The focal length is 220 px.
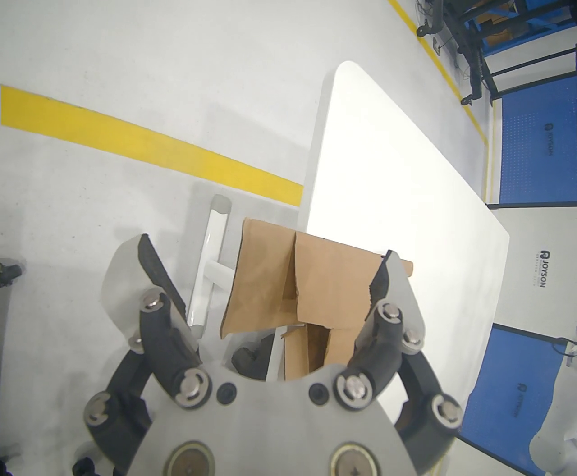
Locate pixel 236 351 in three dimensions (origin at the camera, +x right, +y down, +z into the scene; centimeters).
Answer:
(-14.6, 41.0, 79.9)

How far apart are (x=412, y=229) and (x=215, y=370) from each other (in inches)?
11.76

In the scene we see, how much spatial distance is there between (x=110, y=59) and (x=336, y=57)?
0.97 meters

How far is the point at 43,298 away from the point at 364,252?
759 mm

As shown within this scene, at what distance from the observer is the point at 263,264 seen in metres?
0.17

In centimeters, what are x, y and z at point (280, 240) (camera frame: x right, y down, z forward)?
(0.3, -0.2, 16.8)

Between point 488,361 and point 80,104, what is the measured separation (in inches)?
161.45

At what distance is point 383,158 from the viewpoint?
0.745ft

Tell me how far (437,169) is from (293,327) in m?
0.32

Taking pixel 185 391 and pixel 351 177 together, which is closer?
pixel 185 391

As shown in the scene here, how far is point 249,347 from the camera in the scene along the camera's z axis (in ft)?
2.71

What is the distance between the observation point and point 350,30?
106.4 centimetres

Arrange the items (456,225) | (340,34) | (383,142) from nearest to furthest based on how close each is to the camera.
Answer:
(383,142) → (456,225) → (340,34)

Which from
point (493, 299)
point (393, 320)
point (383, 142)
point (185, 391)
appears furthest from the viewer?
point (493, 299)

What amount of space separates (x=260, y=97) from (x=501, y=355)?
3.68m

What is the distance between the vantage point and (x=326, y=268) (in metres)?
0.19

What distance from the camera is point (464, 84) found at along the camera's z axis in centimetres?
203.8

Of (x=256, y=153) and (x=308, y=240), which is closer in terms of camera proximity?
(x=308, y=240)

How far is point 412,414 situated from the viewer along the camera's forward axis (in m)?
0.07

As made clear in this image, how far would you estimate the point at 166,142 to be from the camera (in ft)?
2.15

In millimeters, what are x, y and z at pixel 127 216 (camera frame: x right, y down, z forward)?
(-428, -75, 610)

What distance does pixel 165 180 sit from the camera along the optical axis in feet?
2.17
